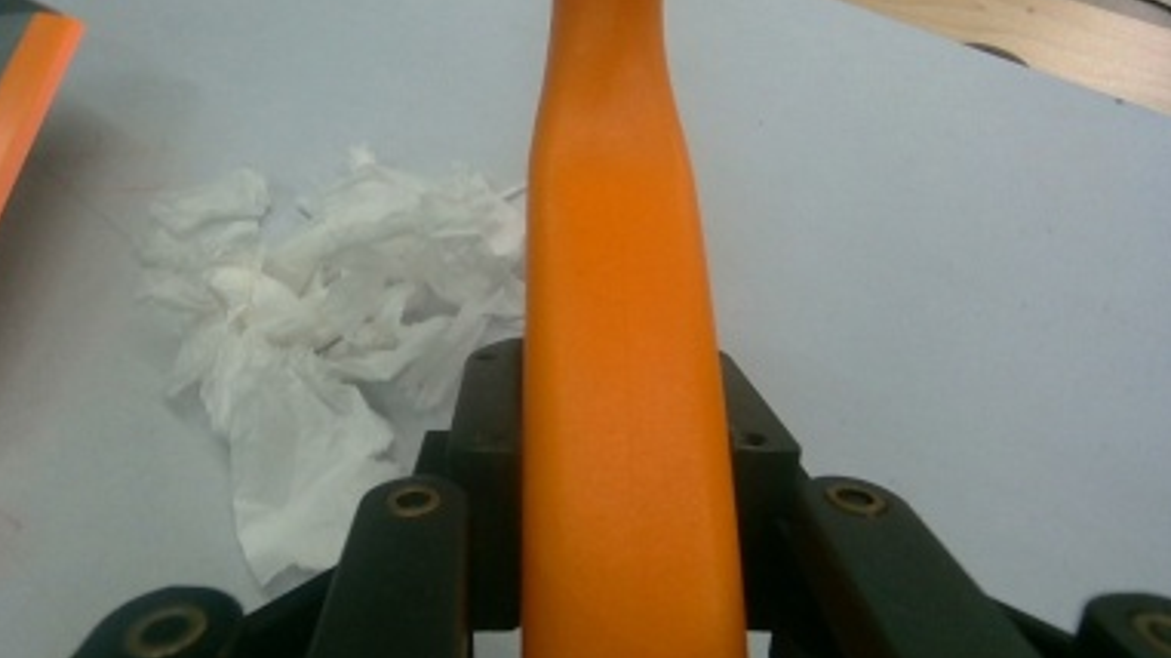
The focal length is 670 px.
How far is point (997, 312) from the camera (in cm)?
22.2
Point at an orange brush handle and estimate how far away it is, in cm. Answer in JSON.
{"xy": [631, 585], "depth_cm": 6.8}
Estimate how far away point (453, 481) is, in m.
0.08
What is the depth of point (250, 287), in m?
0.21
